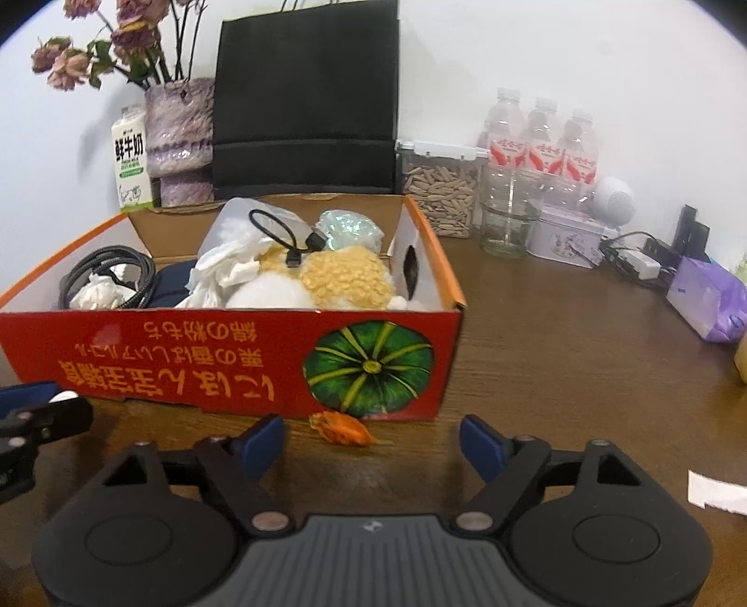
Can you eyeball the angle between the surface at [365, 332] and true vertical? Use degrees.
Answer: Approximately 1 deg.
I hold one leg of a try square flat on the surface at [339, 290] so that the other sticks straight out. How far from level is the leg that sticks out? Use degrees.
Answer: Approximately 32 deg.
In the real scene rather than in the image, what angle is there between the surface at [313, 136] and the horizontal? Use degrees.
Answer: Approximately 85 deg.
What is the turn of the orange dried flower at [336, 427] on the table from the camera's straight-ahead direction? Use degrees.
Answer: Approximately 73 deg.
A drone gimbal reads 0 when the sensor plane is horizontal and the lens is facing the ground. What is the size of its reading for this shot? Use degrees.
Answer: Approximately 60 deg.
